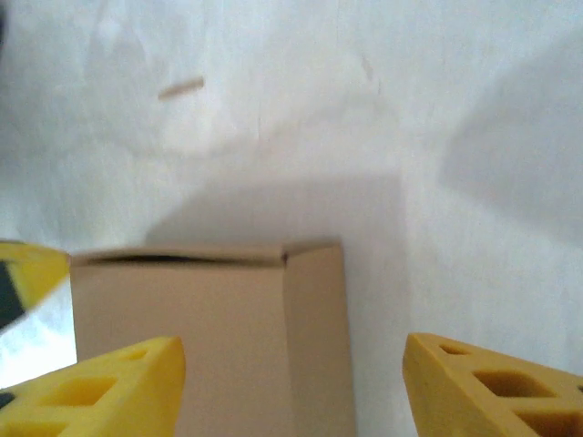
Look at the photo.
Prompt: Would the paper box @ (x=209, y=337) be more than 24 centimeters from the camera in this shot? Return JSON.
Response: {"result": false}

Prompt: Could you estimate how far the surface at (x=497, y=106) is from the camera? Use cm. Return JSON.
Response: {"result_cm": 13.4}

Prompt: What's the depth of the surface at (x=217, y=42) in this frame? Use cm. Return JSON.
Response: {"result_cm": 20.5}

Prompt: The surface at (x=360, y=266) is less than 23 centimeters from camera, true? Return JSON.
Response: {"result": true}

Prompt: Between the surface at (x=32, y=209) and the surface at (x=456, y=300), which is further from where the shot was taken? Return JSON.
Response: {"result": "surface at (x=32, y=209)"}

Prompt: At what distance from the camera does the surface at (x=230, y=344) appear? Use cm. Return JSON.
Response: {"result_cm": 13.9}

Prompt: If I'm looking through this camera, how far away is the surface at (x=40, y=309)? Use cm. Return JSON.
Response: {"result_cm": 33.6}

